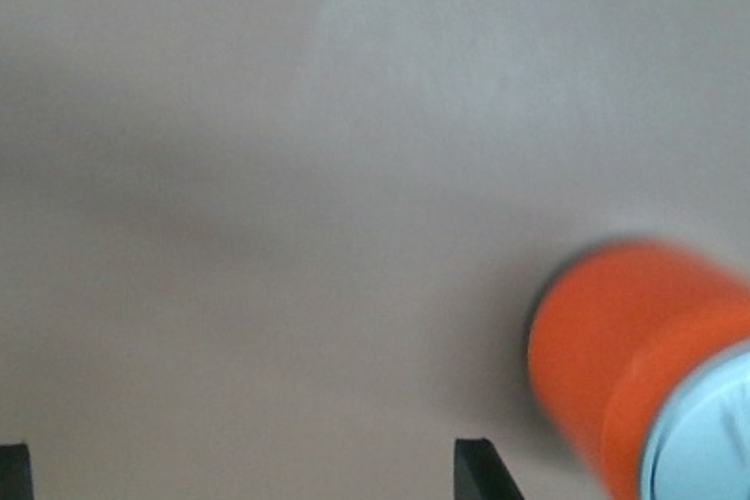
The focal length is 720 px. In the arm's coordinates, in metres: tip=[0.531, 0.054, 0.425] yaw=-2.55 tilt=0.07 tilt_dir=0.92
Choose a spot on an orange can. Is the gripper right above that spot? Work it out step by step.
Orange can: pixel (717, 399)
Going straight down, the gripper lands at: (310, 188)
Offset right in the picture ≈ 0.228 m
Offset up in the picture ≈ -0.089 m
Picture right, in the arm's axes = (cos(yaw), sin(yaw)) = (cos(-2.55), sin(-2.55)) = (-0.830, -0.558)
Picture up, in the arm's axes = (-sin(yaw), cos(yaw)) = (0.558, -0.830)
Move = offset right * picture right + offset up * picture up = 0.228 * (-0.830, -0.558) + (-0.089) * (0.558, -0.830) = (-0.239, -0.053) m
New position = tip + move = (0.531, 0.054) + (-0.239, -0.053) = (0.292, 0.001) m
Distance to move = sqrt((-0.239)^2 + (-0.053)^2) = 0.245 m
Lined up (within 0.02 m)? 0.245 >= 0.02, so no
